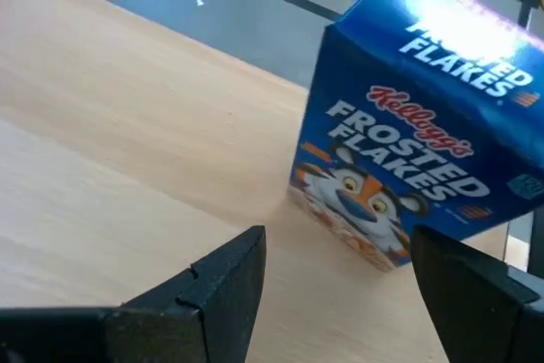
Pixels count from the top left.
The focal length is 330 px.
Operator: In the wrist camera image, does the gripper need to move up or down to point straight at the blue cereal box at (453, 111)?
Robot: up
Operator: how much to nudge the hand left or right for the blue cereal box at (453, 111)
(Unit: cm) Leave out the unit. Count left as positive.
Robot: -2.4
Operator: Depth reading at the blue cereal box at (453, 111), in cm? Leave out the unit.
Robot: 7.9
